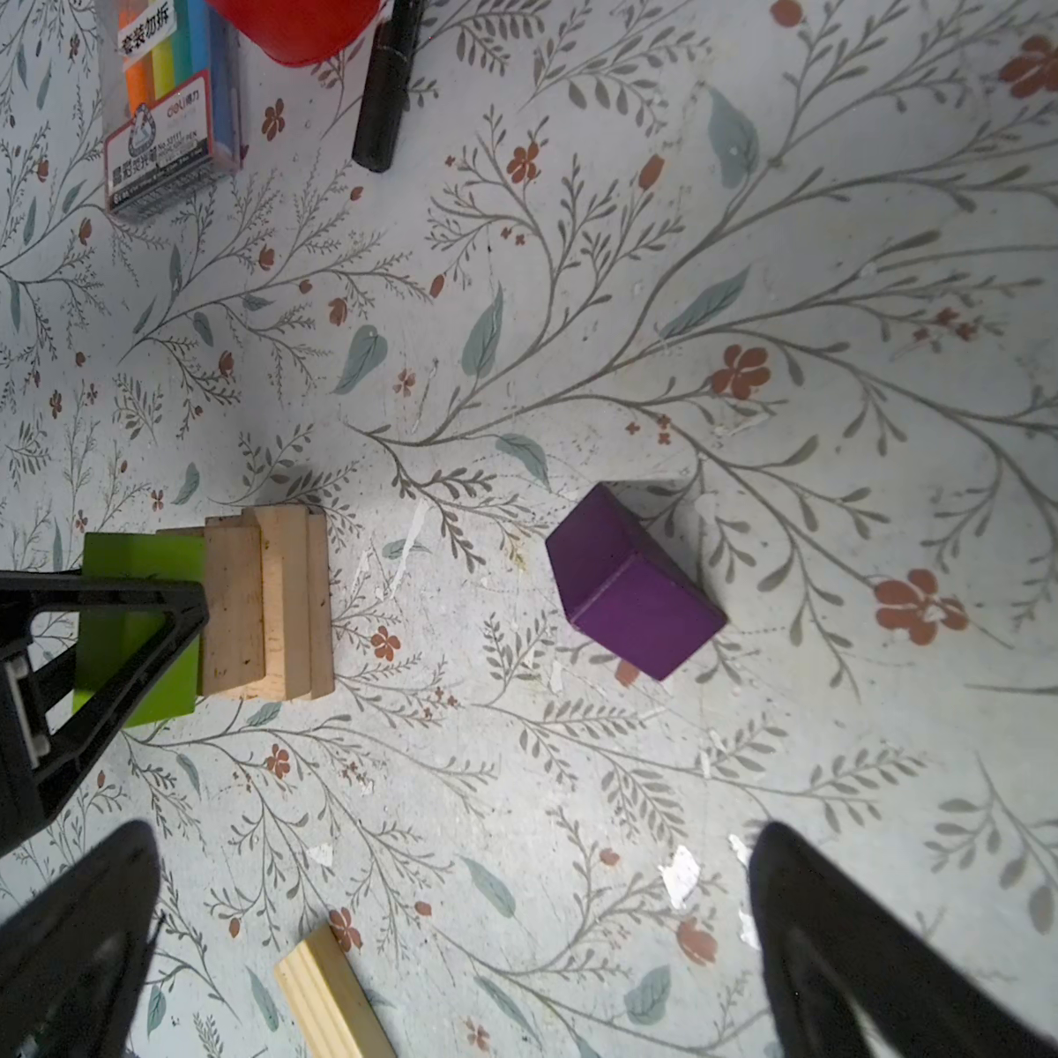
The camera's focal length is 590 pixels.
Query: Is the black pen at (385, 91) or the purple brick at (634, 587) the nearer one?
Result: The purple brick.
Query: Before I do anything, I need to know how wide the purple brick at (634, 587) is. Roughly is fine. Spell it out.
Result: Three centimetres.
